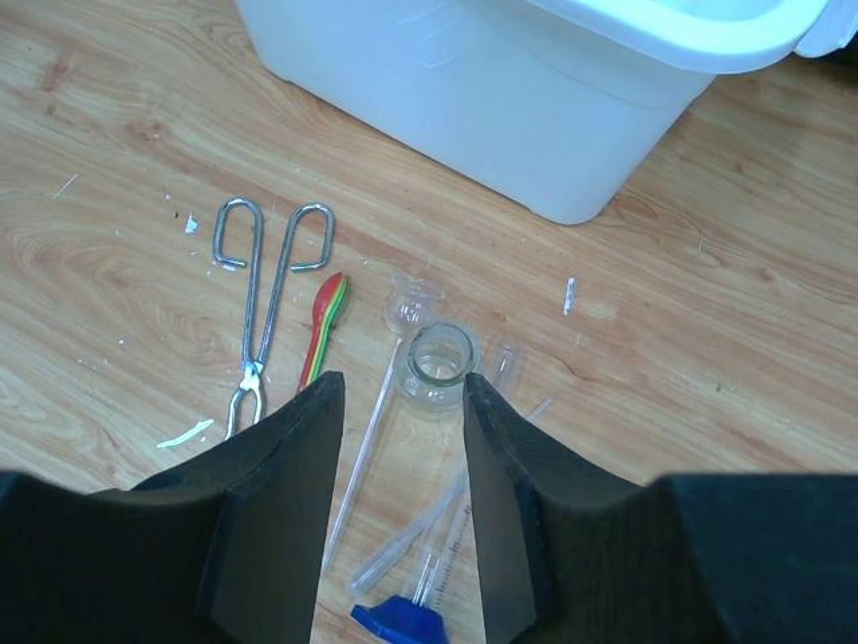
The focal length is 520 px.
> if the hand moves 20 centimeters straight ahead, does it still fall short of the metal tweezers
no
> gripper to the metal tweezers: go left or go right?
left
